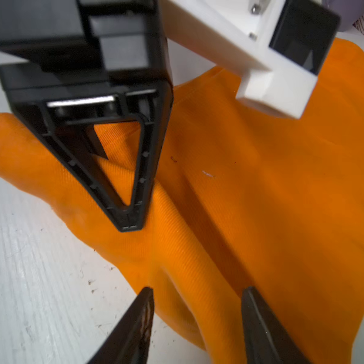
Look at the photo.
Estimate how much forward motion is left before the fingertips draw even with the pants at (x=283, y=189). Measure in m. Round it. 0.13 metres
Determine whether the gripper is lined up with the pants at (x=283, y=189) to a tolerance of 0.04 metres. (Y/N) N
